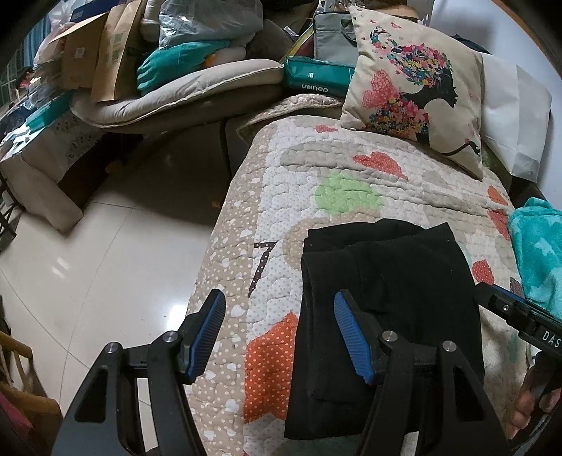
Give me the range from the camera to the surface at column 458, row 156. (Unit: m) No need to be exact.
0.33 m.

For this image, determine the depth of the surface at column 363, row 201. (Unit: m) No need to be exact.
0.26 m.

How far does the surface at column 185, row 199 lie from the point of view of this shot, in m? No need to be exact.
0.73 m.

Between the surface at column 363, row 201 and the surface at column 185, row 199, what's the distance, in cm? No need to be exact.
66 cm.

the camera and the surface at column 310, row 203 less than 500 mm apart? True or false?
True.

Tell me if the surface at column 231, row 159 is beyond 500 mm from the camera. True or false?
True.

